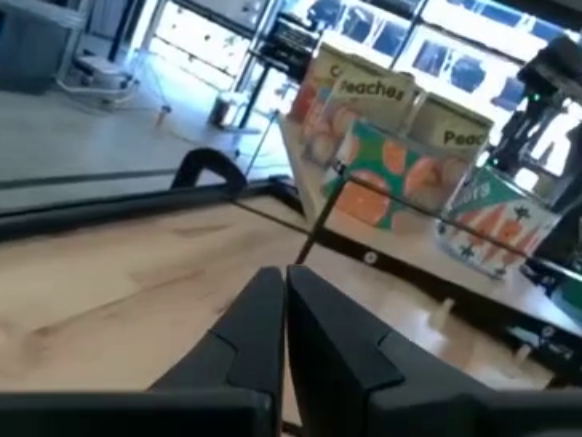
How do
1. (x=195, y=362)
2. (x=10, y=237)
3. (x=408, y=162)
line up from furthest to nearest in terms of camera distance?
(x=10, y=237) > (x=408, y=162) > (x=195, y=362)

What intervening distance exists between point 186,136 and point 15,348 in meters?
3.671

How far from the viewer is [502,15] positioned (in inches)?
158.19

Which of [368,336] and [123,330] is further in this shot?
[123,330]

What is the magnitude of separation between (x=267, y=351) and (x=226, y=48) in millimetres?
4639

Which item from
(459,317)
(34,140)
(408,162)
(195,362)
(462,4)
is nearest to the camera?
(195,362)

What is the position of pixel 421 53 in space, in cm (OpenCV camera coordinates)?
(101.4, -130.4, 416.3)

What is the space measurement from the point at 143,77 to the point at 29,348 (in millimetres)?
4283

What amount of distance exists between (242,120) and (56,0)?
5.577 ft

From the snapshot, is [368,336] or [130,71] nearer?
[368,336]

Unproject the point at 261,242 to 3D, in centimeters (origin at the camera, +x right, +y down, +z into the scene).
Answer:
(-3.9, 3.0, 65.1)

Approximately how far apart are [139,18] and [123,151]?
5.690 ft

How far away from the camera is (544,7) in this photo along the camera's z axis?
13.134 feet

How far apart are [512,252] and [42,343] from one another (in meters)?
0.325

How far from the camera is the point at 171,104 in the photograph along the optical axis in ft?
13.985

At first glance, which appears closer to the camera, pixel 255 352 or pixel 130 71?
pixel 255 352

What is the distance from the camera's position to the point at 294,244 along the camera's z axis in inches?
27.53

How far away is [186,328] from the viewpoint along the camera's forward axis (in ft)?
1.369

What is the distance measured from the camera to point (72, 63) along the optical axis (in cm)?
372.3

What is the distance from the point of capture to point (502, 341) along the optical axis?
730 mm

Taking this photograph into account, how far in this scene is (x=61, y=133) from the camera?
2.865 metres

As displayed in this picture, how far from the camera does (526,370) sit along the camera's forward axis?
678 mm

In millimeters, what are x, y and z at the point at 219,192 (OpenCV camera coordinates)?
(-100, -36, 710)
